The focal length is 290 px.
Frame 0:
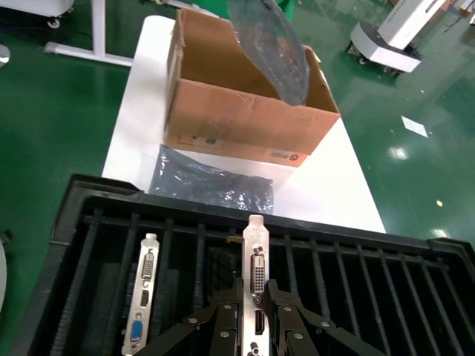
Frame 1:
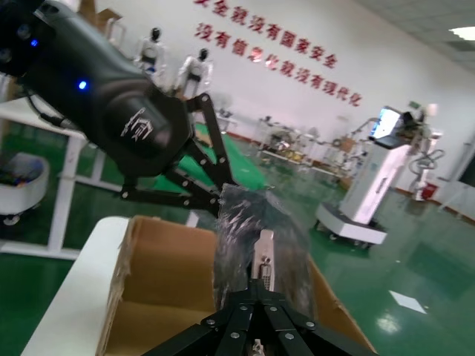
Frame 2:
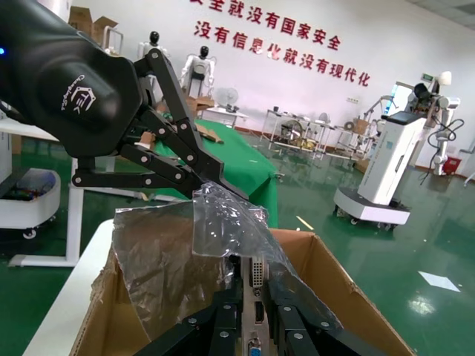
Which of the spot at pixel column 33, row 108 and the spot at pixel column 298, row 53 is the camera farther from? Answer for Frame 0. The spot at pixel column 33, row 108 is deeper.
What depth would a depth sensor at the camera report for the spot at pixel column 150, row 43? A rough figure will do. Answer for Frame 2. Roughly 4968 millimeters from the viewpoint.
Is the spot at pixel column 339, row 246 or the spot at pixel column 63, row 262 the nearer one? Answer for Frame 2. The spot at pixel column 63, row 262 is the nearer one.
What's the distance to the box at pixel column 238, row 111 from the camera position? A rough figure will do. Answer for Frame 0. Approximately 517 millimeters.
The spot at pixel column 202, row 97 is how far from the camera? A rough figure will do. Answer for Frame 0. Roughly 483 millimeters from the viewpoint.
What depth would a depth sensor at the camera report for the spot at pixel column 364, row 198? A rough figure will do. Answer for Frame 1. 2987 millimeters from the camera.
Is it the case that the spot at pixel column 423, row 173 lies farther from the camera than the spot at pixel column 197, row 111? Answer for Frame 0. yes
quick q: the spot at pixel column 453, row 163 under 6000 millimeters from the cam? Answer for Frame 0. yes
